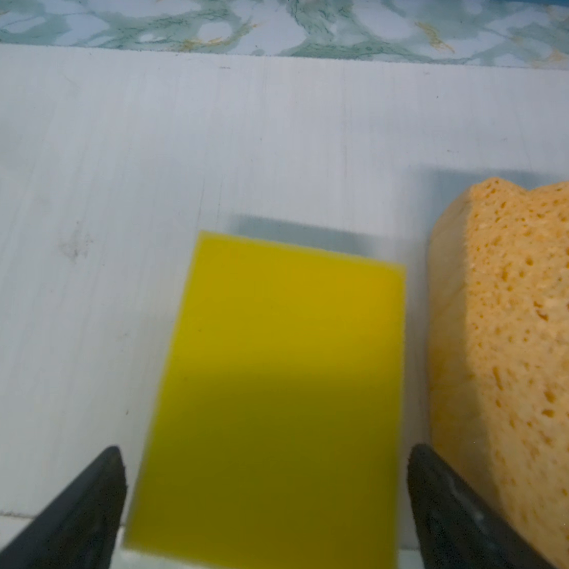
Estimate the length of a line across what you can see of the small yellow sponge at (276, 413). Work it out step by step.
Physical size ≈ 6.8 cm
Endpoints: (158, 393), (400, 434)
Size in the image = √((400 - 158)² + (434 - 393)²) = 245 px
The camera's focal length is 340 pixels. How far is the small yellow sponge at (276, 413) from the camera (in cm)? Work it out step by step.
Depth = focal length × physical size / size in the image = 340 × 6.8 / 245 = 9.4 cm
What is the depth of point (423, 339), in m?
0.13
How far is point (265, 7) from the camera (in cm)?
29.3
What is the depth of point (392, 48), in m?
0.28
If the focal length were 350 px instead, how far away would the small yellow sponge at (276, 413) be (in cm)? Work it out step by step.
Depth = focal length × physical size / size in the image = 350 × 6.8 / 245 = 9.7 cm
